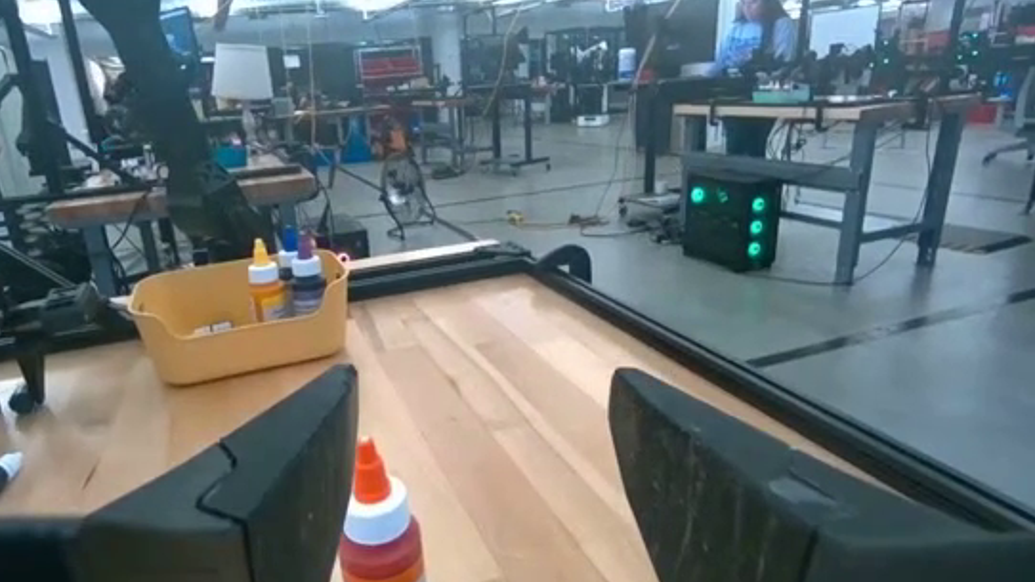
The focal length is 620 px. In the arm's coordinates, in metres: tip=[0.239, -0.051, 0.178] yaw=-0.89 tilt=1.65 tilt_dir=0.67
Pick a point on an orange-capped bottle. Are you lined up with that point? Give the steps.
Orange-capped bottle: pixel (380, 550)
Going straight down, the gripper lands: below the picture
Error right in the picture ≈ -0.040 m
Error up in the picture ≈ 0.103 m
Picture right, in the arm's axes = (cos(yaw), sin(yaw)) = (cos(-0.89), sin(-0.89)) = (0.629, -0.777)
Picture up, in the arm's axes = (-sin(yaw), cos(yaw)) = (0.777, 0.629)
Move = error right × picture right + error up × picture up = -0.040 × (0.629, -0.777) + 0.103 × (0.777, 0.629) = (0.055, 0.096) m
Target = tip + move = (0.239, -0.051) + (0.055, 0.096) = (0.294, 0.045) m
Distance to move = √(0.055² + 0.096²) = 0.111 m
Lined up (within 0.02 m)? 0.111 ≥ 0.02, so no
